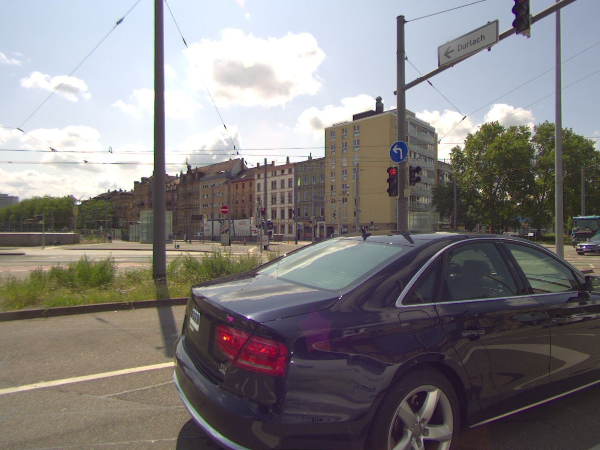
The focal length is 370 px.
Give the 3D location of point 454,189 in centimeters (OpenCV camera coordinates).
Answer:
(2729, -598, 6495)

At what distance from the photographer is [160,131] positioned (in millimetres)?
8702

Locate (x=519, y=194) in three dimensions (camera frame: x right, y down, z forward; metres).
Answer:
(37.40, -4.97, 62.50)

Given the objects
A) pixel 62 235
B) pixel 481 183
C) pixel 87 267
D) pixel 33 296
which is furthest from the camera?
pixel 481 183

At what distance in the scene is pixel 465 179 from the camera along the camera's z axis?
63062 mm

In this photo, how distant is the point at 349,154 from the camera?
73383mm

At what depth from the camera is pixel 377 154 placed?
6894 cm

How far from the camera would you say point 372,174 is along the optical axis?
228ft

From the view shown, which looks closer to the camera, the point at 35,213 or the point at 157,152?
the point at 157,152

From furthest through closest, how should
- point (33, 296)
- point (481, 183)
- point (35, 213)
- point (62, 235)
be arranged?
point (481, 183) > point (62, 235) > point (35, 213) > point (33, 296)

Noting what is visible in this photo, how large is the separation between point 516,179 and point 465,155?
9.50 m

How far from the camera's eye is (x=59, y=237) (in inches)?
1687

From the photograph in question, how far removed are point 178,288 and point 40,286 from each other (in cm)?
242

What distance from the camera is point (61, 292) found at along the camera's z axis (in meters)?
6.95

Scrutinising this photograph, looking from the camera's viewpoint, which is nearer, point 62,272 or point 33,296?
point 33,296

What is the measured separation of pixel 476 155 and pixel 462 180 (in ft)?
17.7

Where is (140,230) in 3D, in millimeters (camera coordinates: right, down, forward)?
(-21890, 755, 50851)

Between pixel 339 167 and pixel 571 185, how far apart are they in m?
39.2

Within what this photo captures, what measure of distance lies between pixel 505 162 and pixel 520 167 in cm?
272

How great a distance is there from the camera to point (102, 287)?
26.0 feet

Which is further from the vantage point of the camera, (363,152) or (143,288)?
(363,152)

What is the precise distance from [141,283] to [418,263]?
6.78 metres

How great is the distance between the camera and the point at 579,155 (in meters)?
62.0
